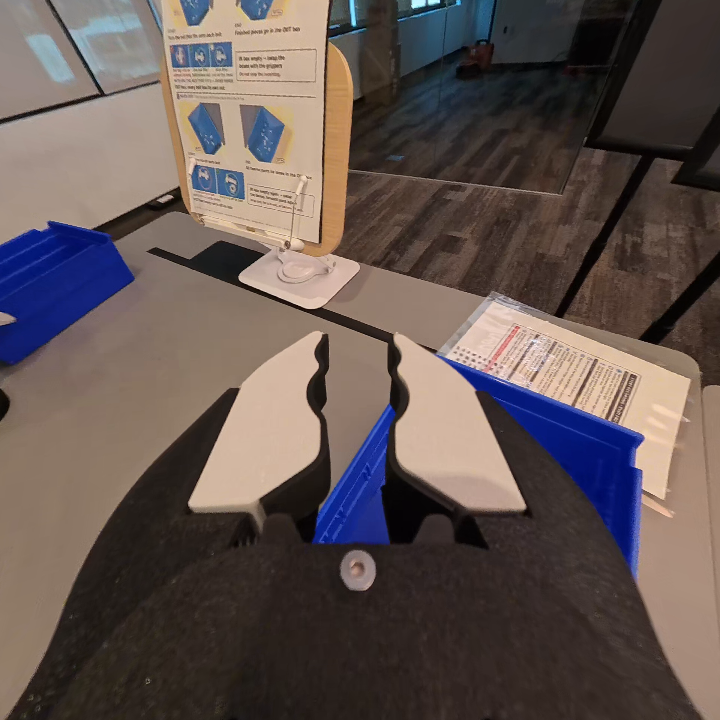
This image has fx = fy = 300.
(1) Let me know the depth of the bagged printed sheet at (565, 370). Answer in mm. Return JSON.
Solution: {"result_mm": 434}
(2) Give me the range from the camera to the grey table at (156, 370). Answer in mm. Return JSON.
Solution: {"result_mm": 502}
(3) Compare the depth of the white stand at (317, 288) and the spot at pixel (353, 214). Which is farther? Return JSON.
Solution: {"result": "spot at pixel (353, 214)"}
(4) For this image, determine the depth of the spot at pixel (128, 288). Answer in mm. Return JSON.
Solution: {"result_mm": 659}
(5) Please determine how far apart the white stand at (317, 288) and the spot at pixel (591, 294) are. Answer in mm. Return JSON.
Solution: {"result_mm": 1592}
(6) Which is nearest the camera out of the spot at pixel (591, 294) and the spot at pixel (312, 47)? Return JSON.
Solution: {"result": "spot at pixel (312, 47)"}
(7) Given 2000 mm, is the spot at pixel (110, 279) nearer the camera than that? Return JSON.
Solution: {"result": true}
